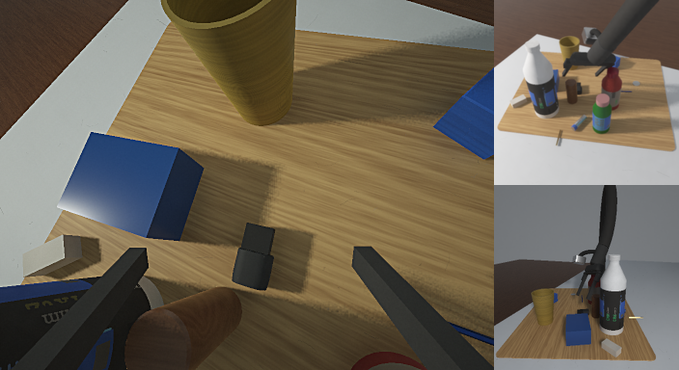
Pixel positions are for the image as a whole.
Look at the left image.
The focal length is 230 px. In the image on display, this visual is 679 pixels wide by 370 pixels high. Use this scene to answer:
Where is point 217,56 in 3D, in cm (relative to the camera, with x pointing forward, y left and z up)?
(11.6, 1.5, 6.4)

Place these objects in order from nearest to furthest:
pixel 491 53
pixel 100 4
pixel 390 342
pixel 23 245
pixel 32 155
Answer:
pixel 390 342
pixel 491 53
pixel 23 245
pixel 32 155
pixel 100 4

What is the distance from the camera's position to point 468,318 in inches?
5.01

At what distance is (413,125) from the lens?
0.162m

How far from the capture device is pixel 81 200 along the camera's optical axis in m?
0.167

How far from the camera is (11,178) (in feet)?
0.843

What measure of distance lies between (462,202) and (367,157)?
60 mm

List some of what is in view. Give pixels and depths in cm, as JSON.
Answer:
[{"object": "block", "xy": [133, 186], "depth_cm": 15.9}, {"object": "cup", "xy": [243, 50], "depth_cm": 11.1}, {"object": "cylinder", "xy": [183, 332], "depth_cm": 9.2}, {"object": "plug", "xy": [254, 257], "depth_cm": 14.7}]

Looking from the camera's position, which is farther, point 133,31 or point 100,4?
point 100,4

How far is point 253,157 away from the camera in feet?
0.612

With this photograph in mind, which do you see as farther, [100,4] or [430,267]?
[100,4]

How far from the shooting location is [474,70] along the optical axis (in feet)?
0.531

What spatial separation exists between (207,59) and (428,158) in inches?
5.96

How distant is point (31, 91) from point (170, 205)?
1.897 m

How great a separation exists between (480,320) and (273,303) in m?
0.112

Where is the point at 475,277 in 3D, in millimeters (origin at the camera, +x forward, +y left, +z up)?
(131, -128, -52)

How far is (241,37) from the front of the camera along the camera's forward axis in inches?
4.10

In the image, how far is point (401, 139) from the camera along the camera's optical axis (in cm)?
16.1
